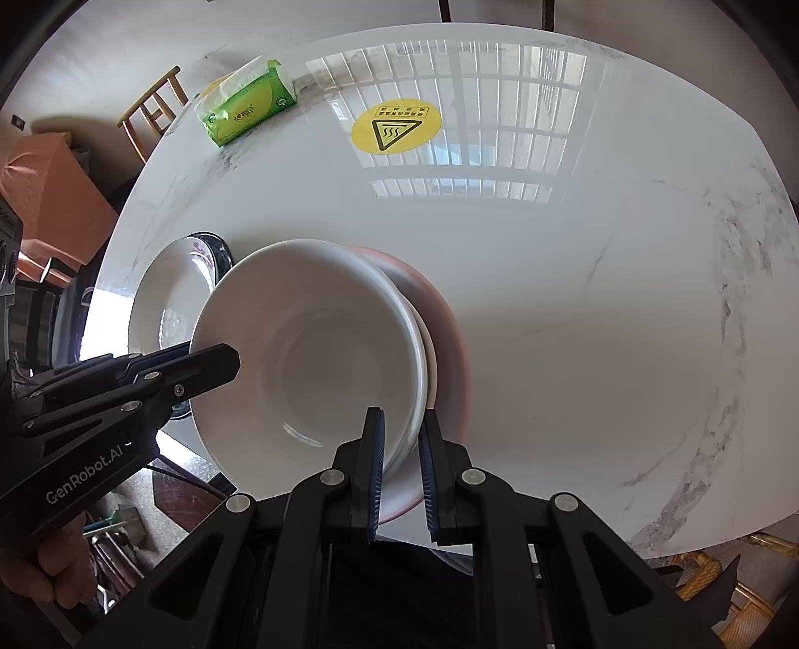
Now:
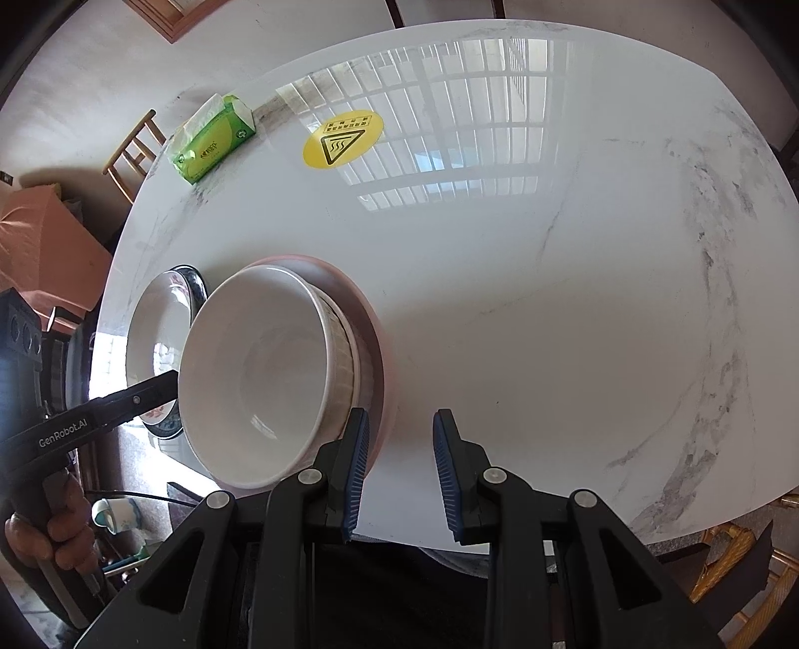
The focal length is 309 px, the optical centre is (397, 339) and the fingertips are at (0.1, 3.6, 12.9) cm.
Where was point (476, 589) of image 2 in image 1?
[468, 590]
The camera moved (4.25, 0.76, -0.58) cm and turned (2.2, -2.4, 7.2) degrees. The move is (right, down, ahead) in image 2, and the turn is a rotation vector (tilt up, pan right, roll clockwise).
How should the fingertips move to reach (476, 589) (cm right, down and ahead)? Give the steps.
In image 1: (468, 590)
Lens distortion: too large to triangulate
Depth ≈ 20.6 cm
Right of the camera ≈ 7.2 cm
Down from the camera ≈ 22.9 cm
Offset = (right, down, depth) - fingertips = (7.2, 22.9, 20.6) - (0.1, 3.6, 12.9) = (7.1, 19.3, 7.7) cm
Between the fingers? no
